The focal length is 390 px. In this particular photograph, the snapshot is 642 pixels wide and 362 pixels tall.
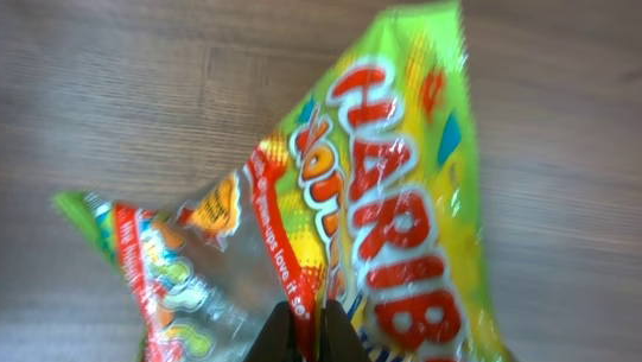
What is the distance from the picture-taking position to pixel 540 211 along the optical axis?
0.30m

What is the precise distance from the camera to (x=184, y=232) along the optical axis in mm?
251

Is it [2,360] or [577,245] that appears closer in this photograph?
[2,360]

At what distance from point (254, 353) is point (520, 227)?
287 millimetres

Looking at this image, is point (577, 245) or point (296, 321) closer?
point (296, 321)

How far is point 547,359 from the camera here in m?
0.32

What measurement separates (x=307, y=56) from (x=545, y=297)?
26.7cm

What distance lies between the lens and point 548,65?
0.952 feet

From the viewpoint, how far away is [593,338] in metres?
0.33

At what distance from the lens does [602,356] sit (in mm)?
334

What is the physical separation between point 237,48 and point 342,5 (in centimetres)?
7.4

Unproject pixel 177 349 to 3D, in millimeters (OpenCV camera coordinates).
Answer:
(-98, 115, 257)

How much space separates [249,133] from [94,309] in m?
0.15

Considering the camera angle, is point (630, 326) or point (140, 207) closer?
point (140, 207)

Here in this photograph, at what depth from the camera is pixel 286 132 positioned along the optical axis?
0.26 metres

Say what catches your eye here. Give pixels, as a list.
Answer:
- bag (406,209)

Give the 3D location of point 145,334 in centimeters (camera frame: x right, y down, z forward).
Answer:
(-11.8, 10.3, 25.2)

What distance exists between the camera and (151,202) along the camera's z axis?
9.58 inches
